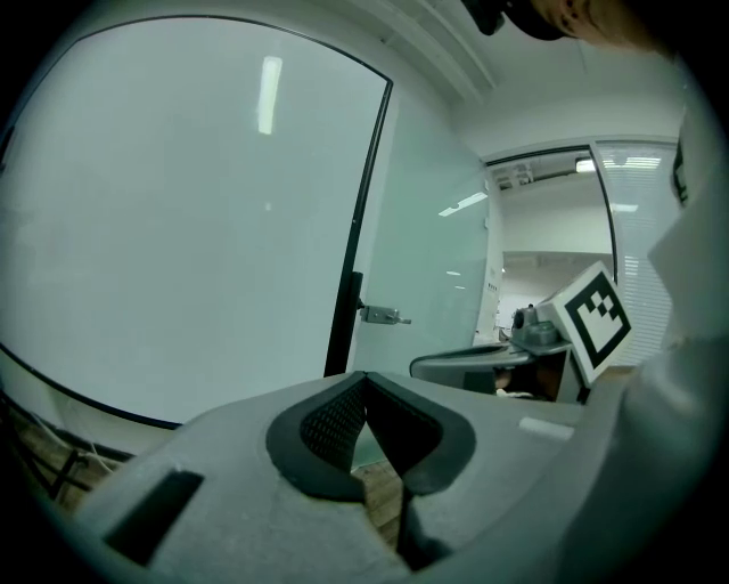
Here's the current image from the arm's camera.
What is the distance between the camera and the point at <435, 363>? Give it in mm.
Depth: 138 mm.

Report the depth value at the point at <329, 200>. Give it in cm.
Depth: 26.9 cm.

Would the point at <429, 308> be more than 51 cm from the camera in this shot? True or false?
True

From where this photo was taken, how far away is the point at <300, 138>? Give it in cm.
About 22.5 cm.

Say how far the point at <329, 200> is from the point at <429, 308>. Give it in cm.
Roughly 77.2 cm in a straight line.

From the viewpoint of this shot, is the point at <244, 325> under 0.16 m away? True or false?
False

